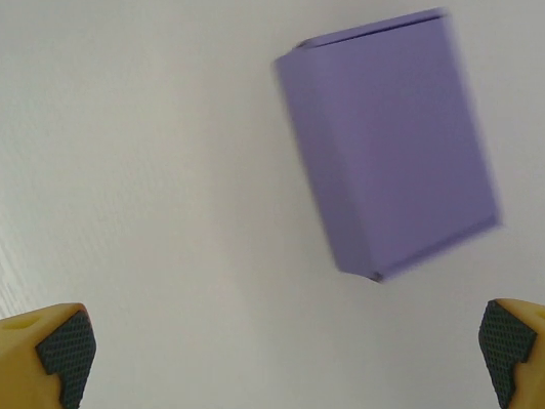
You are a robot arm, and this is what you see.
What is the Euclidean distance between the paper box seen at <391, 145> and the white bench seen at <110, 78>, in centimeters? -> Approx. 16.4 centimeters.
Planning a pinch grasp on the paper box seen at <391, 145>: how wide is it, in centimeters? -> Approx. 10.6 centimeters.
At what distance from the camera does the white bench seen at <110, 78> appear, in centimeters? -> Approx. 22.9 centimeters.
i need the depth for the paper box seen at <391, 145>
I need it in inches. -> Approx. 8.6 inches.
